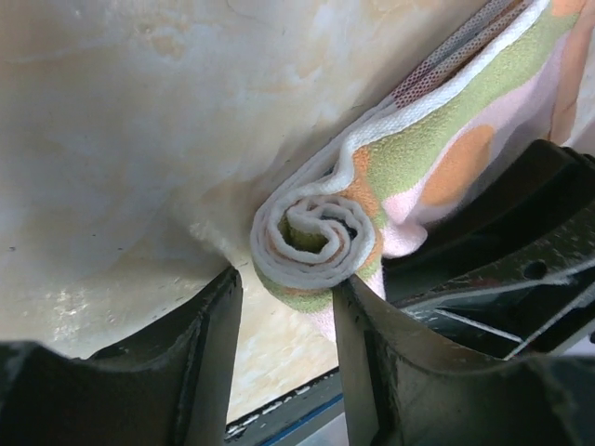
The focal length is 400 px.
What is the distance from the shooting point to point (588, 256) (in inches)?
6.50

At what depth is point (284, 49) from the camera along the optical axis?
102 millimetres

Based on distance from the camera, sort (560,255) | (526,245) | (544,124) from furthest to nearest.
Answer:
(544,124)
(526,245)
(560,255)

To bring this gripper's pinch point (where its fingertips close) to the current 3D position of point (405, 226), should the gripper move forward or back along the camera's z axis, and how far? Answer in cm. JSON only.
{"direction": "forward", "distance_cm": 3.0}

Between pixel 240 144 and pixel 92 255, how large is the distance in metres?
0.049

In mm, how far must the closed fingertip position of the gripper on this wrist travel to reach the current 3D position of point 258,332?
60

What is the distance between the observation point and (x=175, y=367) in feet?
0.204

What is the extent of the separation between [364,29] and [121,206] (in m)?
0.084

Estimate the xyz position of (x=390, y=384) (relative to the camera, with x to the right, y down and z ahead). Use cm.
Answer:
(1.5, 2.6, 6.6)

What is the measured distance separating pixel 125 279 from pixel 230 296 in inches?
1.22

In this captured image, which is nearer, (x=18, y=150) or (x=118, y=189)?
(x=18, y=150)

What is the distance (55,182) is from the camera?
8.4 centimetres

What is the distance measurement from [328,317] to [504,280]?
8.3 cm

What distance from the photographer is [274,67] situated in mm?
103

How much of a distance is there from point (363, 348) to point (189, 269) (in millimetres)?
69

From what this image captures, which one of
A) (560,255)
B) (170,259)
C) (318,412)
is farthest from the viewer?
(318,412)

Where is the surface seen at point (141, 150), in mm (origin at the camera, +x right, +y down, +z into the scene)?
(-37, -17, 93)

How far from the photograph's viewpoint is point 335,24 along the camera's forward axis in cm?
10.7

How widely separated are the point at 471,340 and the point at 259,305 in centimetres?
10.8

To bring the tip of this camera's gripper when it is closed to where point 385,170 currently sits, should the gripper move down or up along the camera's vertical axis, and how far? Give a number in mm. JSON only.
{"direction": "up", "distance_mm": 38}

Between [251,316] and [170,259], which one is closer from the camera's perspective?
[170,259]

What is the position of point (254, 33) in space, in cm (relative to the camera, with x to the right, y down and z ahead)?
(-1.0, -4.4, 9.3)

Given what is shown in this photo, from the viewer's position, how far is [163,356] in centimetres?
6.7

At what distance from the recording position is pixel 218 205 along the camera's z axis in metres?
0.122

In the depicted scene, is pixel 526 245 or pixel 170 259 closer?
pixel 170 259

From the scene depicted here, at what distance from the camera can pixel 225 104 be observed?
3.95 inches

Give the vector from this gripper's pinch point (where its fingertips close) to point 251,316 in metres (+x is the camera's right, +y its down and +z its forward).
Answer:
(-0.016, 0.023, 0.032)
